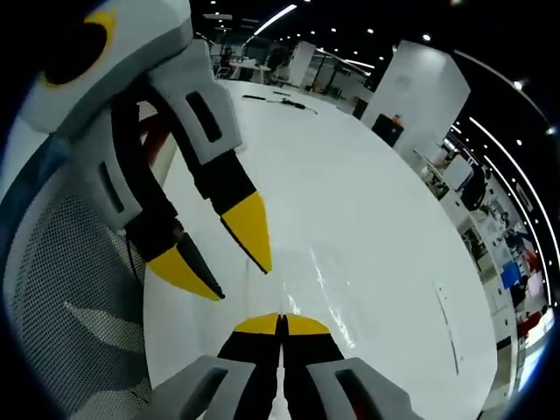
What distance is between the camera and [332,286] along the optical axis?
26.3cm

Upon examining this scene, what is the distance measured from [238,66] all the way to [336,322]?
14.965 ft

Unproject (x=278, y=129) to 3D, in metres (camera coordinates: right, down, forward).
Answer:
(-0.008, -0.322, 0.580)

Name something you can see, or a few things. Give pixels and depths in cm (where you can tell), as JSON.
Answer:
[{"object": "clear plastic zip bag", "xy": [319, 284]}, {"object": "chair", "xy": [70, 289]}, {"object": "white table", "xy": [376, 192], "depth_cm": 50.8}]

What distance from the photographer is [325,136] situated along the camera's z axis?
0.68 meters

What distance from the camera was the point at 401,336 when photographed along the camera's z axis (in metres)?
0.23

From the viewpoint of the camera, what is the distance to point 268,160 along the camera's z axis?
42.3cm

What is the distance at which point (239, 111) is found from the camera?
602mm

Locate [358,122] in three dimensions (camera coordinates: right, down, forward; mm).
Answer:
(627, -815, 1245)

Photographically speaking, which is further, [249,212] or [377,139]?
[377,139]

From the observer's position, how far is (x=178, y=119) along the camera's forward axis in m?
0.06

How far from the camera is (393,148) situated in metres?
1.82

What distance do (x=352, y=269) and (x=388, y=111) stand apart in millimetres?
2392

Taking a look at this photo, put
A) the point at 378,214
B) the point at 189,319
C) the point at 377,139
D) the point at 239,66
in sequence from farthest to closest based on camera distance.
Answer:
the point at 239,66 > the point at 377,139 > the point at 378,214 > the point at 189,319

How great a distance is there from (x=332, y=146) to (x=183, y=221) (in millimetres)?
579

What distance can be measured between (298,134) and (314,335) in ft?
2.12

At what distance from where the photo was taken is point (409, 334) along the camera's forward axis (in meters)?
0.23

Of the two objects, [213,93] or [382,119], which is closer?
[213,93]
